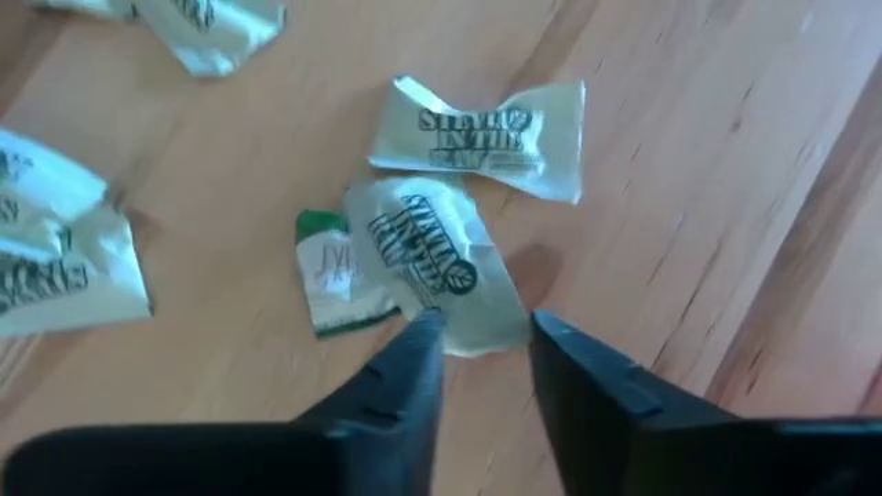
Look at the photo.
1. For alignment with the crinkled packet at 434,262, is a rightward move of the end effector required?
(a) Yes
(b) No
b
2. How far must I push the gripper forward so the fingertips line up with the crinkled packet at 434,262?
0.6 cm
